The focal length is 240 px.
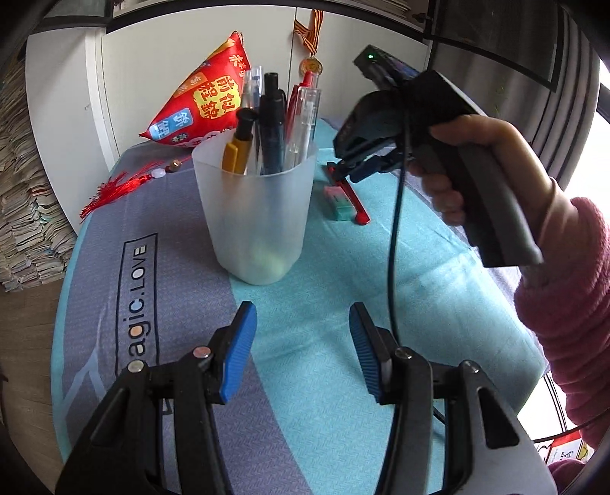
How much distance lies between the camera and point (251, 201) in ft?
0.376

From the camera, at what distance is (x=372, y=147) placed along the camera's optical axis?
0.616 feet

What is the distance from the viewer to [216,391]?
62 millimetres

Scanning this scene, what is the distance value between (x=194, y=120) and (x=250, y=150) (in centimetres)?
21.9

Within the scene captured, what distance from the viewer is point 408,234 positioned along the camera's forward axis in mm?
230

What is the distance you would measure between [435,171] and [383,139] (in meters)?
0.057

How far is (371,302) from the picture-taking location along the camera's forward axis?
170 mm

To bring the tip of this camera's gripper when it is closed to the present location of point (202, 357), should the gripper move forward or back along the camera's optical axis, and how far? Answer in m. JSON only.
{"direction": "back", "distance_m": 0.058}

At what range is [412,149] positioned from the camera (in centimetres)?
14.7

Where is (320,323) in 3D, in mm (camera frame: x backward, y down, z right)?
(-155, 51, 10)

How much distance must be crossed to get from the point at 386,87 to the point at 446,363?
0.211 meters

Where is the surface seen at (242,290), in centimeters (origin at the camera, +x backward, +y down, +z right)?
(-16.6, 3.1, -4.7)

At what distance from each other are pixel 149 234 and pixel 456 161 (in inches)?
10.35

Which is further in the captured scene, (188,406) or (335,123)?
(335,123)

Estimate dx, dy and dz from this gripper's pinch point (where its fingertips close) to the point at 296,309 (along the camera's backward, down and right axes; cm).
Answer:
(-3.0, 0.8, -0.6)

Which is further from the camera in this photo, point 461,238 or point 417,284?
point 461,238

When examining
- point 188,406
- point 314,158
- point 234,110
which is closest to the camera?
point 188,406

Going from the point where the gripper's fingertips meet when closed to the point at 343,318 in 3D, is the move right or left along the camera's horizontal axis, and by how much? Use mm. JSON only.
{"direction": "right", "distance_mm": 26}

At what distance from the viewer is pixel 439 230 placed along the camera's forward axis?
0.793 ft

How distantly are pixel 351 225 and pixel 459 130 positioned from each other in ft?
0.464

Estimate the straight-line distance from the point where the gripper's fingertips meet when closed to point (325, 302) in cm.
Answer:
3.9

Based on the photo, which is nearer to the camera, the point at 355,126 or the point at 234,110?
the point at 355,126

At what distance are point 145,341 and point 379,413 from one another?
162 mm

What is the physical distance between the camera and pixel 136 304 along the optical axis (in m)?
0.142

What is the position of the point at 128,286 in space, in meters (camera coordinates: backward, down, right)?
(-0.150, 0.032, -0.146)

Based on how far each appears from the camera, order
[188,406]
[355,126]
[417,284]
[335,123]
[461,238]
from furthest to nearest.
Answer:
[335,123] → [461,238] → [417,284] → [355,126] → [188,406]

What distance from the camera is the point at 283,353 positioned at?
137 millimetres
